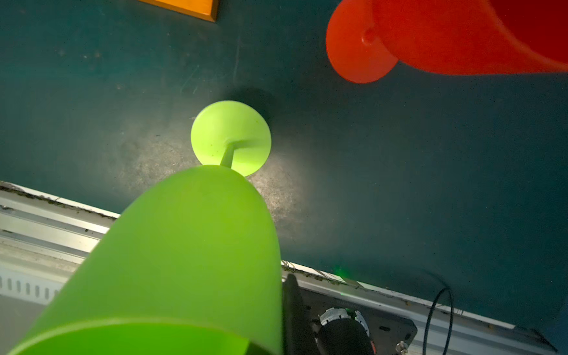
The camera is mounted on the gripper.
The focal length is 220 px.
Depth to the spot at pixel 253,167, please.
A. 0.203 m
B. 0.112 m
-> A.
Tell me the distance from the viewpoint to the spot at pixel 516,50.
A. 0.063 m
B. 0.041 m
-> A.
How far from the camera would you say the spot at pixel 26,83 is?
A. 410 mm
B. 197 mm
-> B.
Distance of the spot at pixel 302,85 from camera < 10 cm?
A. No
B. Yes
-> A.
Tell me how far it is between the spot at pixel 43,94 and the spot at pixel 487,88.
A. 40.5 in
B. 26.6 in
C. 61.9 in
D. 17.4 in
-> D.
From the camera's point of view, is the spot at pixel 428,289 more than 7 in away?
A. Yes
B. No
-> A.
